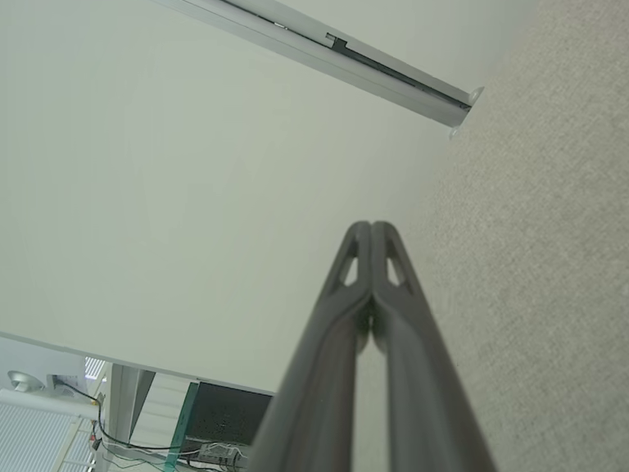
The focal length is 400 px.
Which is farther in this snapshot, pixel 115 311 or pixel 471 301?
pixel 115 311

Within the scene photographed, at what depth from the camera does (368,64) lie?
2.080 ft

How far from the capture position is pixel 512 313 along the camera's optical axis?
208 mm

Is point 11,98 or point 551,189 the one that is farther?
point 11,98

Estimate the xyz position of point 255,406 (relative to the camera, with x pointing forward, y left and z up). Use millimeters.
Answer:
(2083, 283, -832)

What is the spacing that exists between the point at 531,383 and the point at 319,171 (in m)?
0.611

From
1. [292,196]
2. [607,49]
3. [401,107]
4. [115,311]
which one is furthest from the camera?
[115,311]

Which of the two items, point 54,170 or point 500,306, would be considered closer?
point 500,306

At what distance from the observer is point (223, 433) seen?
1.954m

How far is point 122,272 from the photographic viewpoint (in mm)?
963

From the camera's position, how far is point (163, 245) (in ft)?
2.968

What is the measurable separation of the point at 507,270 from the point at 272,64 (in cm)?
54.4

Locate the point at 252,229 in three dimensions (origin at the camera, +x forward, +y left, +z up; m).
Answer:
(0.855, 0.126, 0.016)

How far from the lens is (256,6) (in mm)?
593

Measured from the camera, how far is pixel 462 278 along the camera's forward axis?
0.268m

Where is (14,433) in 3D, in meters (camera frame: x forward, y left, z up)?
(2.548, 1.701, -1.120)

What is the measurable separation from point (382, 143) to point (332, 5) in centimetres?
23.7

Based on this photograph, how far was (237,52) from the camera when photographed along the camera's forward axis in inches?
25.06

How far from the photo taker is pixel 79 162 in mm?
792

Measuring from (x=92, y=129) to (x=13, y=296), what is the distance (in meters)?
0.534

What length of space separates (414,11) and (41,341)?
1.176 metres

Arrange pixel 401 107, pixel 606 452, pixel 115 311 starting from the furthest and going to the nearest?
pixel 115 311 → pixel 401 107 → pixel 606 452

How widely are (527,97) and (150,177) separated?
704 mm
